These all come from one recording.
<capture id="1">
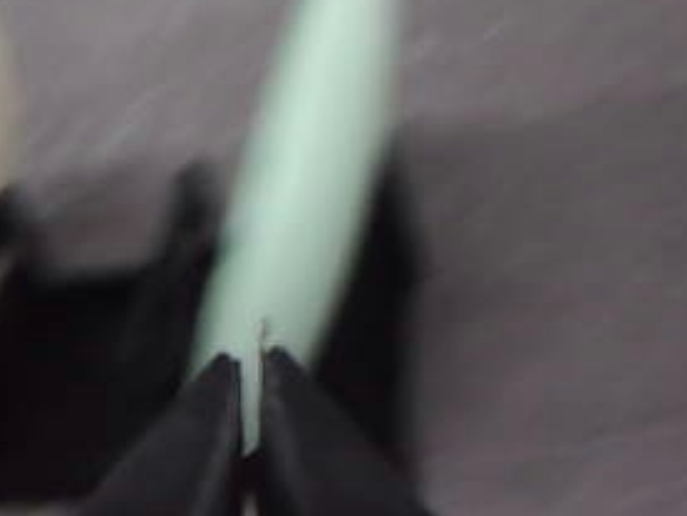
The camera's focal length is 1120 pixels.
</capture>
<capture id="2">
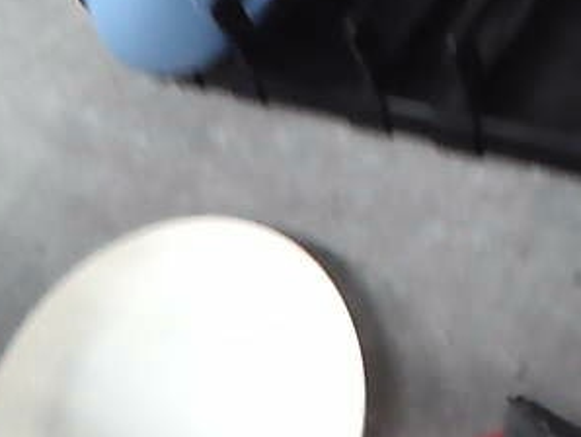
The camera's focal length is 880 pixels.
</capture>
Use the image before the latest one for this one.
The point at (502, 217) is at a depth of 488mm.
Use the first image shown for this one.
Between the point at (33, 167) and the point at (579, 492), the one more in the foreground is the point at (579, 492).
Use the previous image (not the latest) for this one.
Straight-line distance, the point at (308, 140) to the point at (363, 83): 28mm.
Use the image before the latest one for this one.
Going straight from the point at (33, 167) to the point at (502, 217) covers 272mm.
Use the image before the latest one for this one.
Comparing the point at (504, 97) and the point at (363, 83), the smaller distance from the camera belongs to the point at (363, 83).
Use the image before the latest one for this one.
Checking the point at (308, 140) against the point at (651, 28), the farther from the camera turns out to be the point at (651, 28).
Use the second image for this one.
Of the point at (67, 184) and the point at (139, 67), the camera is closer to the point at (139, 67).
